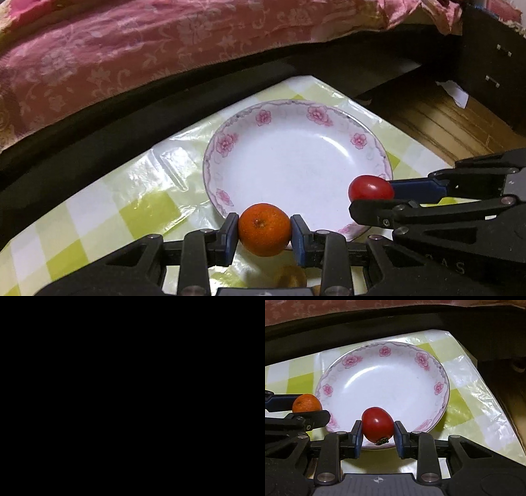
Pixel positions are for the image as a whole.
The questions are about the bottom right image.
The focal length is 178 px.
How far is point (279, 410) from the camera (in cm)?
16.5
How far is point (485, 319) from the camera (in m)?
0.328
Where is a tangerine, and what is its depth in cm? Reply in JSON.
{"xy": [306, 403], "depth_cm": 17.2}
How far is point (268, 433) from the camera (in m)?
0.099
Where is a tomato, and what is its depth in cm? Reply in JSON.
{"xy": [377, 425], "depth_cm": 14.2}
